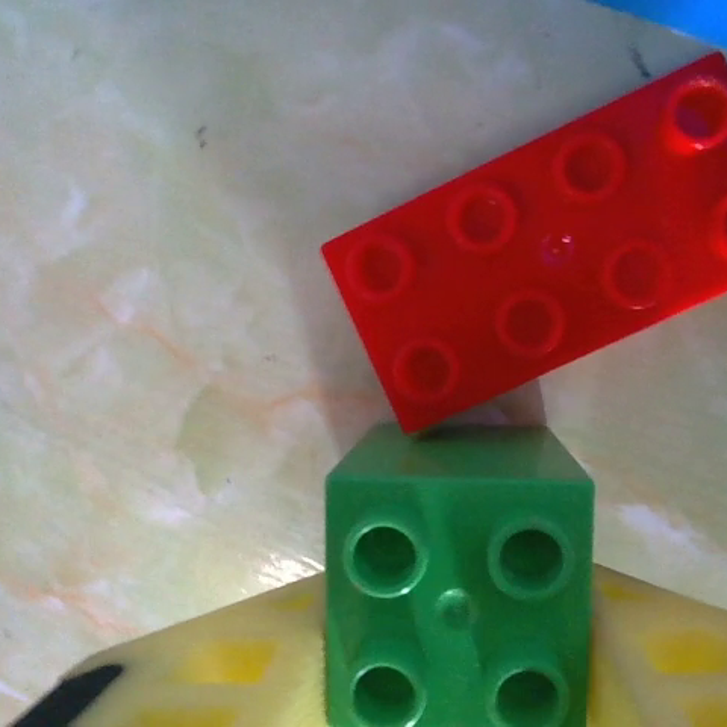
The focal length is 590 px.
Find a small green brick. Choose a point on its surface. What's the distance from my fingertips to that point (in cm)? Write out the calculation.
Where the fingertips would meet: pixel (456, 595), depth ≈ 9.3 cm
Small green brick: pixel (459, 529), depth ≈ 6.8 cm
Ahead = object depth - fingertip depth = 6.8 - 9.3 = -2.5 cm
Right of the fingertips ≈ 0.0 cm
Down from the fingertips ≈ -1.7 cm
Total distance = sqrt(ahead^2 + right^2 + down^2) = sqrt((-2.5)^2 + 0.0^2 + (-1.7)^2) = 3.0 cm
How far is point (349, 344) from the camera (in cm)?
10.8
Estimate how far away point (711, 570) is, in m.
0.104
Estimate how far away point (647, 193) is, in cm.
8.1
